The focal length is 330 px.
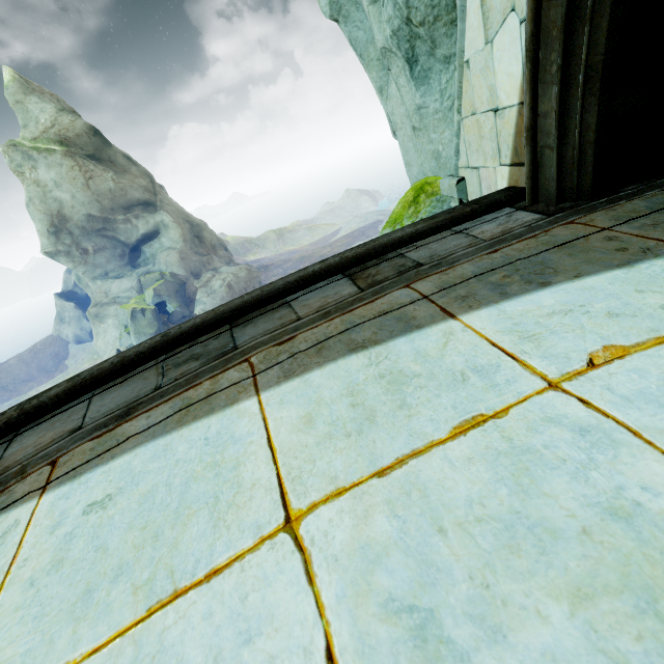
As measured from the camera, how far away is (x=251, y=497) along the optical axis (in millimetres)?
994

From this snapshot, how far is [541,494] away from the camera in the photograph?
28.7 inches

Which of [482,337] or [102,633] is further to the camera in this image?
[482,337]

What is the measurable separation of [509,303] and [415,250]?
1104 millimetres

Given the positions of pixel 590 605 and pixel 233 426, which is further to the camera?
pixel 233 426

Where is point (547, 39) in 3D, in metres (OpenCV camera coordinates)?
(1.18, -1.60, 1.82)

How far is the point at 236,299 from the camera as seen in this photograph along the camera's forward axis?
102 inches

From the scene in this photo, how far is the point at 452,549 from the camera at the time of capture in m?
0.70

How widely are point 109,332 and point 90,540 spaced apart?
38.1 m

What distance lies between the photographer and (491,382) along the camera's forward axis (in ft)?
3.47

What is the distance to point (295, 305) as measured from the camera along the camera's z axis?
2271mm

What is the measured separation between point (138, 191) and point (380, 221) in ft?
124

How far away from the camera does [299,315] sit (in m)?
2.09

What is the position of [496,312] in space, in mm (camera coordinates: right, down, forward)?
(683, -80, 1379)

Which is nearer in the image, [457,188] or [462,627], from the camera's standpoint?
[462,627]

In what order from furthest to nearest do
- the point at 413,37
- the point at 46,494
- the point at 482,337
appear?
the point at 413,37
the point at 46,494
the point at 482,337

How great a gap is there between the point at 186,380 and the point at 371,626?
1534mm

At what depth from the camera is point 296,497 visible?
939 millimetres

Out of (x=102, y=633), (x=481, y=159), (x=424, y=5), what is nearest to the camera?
(x=102, y=633)

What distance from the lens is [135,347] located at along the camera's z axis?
243 cm

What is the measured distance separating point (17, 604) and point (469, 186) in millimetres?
4047

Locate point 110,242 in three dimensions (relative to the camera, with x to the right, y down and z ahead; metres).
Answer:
(-23.83, -9.66, 35.72)

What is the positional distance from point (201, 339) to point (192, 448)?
1165 mm
